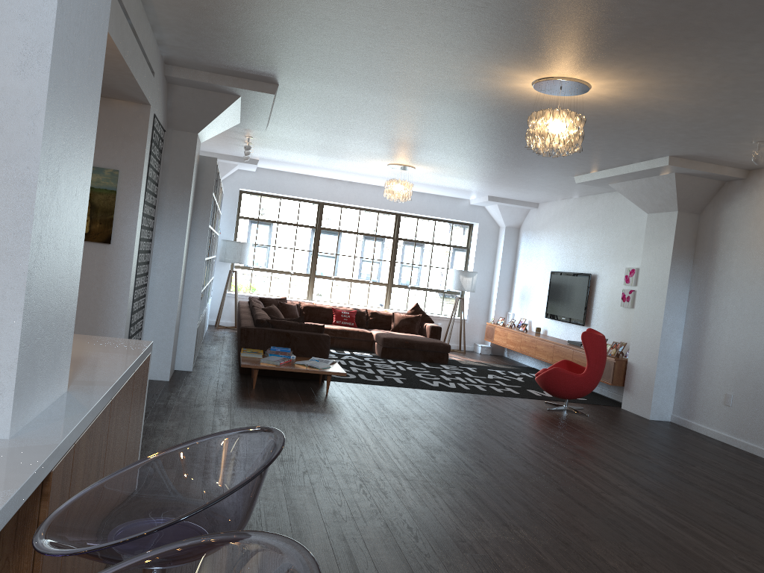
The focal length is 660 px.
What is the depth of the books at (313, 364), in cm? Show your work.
Edge pixels: (296, 361), (330, 367)
Real size ~ 37.1 cm
Size in the image = sqrt((330 - 296)**2 + (367 - 361)**2) = 35 px
Distance = focal length * real size / size in the image = 660 * 37.1 / 35 = 699.6 cm
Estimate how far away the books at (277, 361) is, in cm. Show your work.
Edge pixels: (260, 359), (291, 361)
Real size ~ 33.3 cm
Size in the image = sqrt((291 - 260)**2 + (361 - 359)**2) = 31 px
Distance = focal length * real size / size in the image = 660 * 33.3 / 31 = 709.0 cm
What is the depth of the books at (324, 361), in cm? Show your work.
Edge pixels: (309, 359), (334, 363)
Real size ~ 30.0 cm
Size in the image = sqrt((334 - 309)**2 + (363 - 359)**2) = 25 px
Distance = focal length * real size / size in the image = 660 * 30.0 / 25 = 792.0 cm
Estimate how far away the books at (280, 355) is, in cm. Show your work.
Edge pixels: (265, 353), (295, 356)
Real size ~ 34.2 cm
Size in the image = sqrt((295 - 265)**2 + (356 - 353)**2) = 30 px
Distance = focal length * real size / size in the image = 660 * 34.2 / 30 = 752.4 cm
